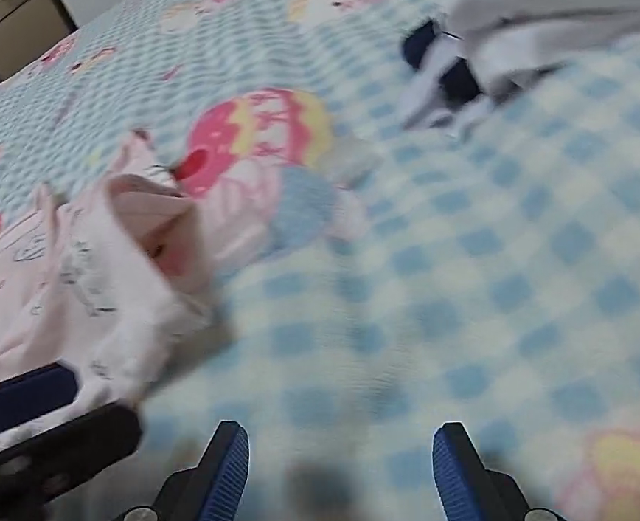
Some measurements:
Quick check: how far is the surface at column 360, row 240 from the surface at column 287, row 1? -> 18.3 inches
What's the depth to the surface at column 339, row 196? -> 8.8 inches
Judging from the image, how far is the surface at column 616, row 313 from the surface at column 224, row 108? -> 12.5 inches
what is distance of the surface at column 616, row 313 to the camera -> 4.9 inches
Find the depth of the surface at column 32, row 7. -> 61.6 inches
